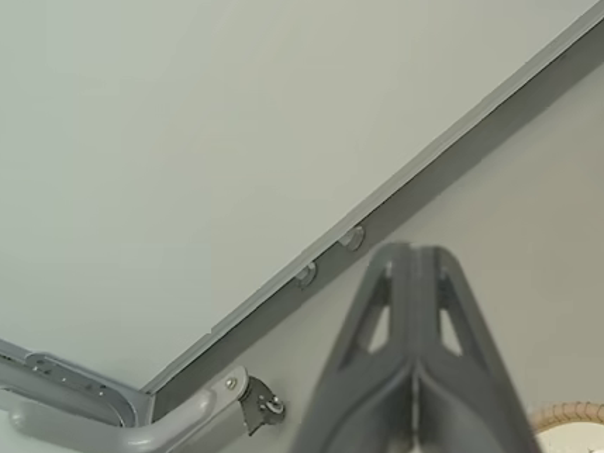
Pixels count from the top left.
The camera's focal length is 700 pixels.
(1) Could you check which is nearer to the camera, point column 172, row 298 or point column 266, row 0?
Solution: The closer one is point column 266, row 0.
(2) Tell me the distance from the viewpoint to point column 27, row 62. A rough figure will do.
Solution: Looks like 0.70 m.
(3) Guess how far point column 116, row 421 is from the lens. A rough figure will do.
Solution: Estimated at 0.99 m.
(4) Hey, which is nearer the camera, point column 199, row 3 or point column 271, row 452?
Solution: It looks like point column 199, row 3 is nearer.
